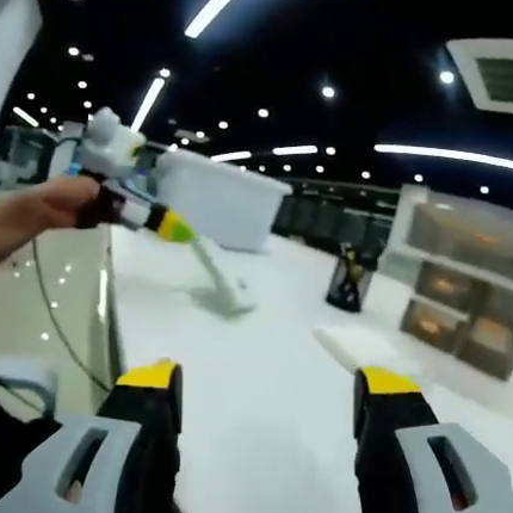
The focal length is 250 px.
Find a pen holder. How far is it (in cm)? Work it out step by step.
Position in the image: (354, 269)
Opposite edges: (333, 273), (368, 286)
Apparent size = sqrt((368 - 333)^2 + (286 - 273)^2) = 37 px
Actual size ≈ 7.3 cm
Distance from the camera = focal length * actual size / apparent size = 250 * 7.3 / 37 = 49.3 cm
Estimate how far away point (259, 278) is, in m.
0.534
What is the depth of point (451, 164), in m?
3.566
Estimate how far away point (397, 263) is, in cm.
222.4
